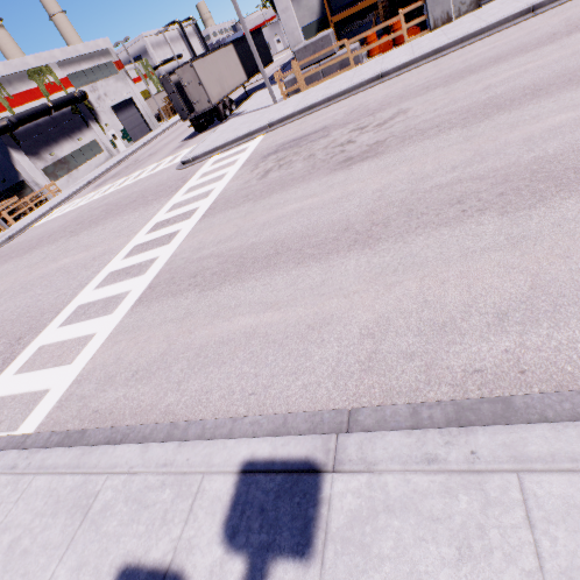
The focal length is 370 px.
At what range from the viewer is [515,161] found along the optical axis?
592cm

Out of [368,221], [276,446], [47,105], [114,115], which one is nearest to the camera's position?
[276,446]

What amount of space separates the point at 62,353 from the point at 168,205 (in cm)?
767

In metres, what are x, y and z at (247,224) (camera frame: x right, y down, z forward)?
(-0.98, -1.50, 8.75)

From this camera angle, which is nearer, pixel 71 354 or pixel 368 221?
pixel 368 221

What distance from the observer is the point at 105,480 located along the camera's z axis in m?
3.76

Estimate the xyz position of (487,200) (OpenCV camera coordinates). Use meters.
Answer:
(2.81, -1.25, 5.37)

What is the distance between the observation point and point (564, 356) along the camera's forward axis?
308cm

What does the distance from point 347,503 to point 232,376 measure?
240cm

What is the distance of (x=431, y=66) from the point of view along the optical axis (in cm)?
1322

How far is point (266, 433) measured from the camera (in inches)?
143

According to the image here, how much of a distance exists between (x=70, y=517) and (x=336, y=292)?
3.90 meters

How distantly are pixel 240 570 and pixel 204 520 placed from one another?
0.56 m

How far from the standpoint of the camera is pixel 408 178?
7041 mm

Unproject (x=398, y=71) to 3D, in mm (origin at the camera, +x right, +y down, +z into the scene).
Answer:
(4114, -8188, 14557)

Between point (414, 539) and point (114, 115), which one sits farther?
point (114, 115)

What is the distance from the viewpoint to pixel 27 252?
19.1m

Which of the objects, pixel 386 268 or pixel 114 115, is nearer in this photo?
pixel 386 268

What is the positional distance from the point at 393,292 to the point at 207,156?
1555cm

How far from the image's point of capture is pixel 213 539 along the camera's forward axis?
2780 millimetres

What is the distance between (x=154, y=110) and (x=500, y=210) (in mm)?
70677

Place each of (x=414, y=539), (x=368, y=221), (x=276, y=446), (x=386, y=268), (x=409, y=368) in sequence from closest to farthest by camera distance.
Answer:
(x=414, y=539)
(x=276, y=446)
(x=409, y=368)
(x=386, y=268)
(x=368, y=221)

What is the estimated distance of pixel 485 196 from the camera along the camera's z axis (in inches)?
216
